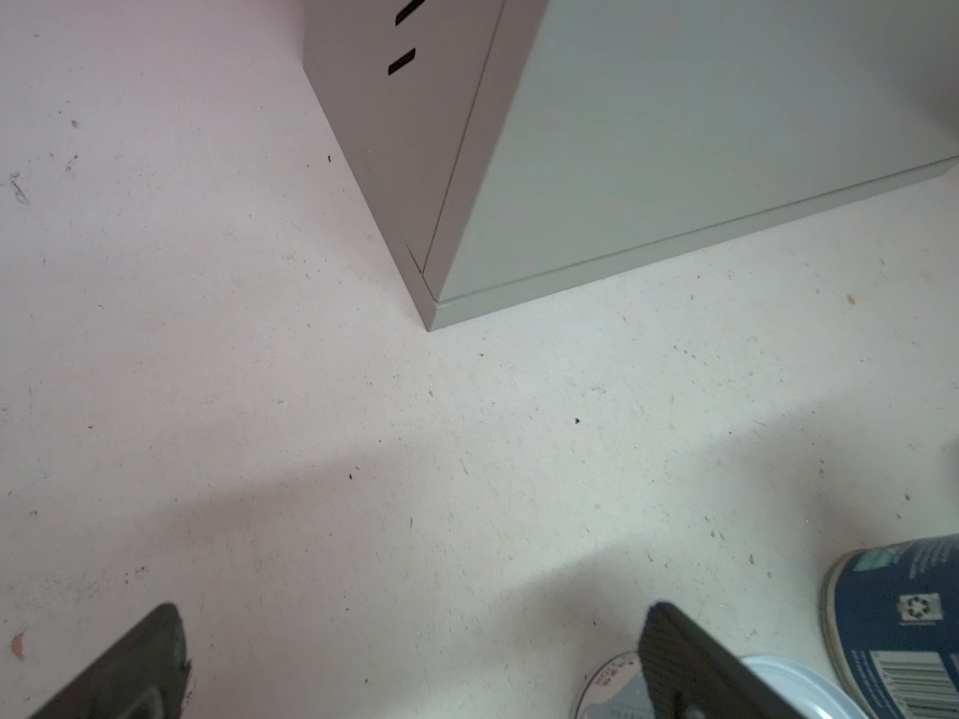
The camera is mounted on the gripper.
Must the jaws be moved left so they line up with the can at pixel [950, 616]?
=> nope
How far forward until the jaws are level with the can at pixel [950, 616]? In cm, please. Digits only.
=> 5.2
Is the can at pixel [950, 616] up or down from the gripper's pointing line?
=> down
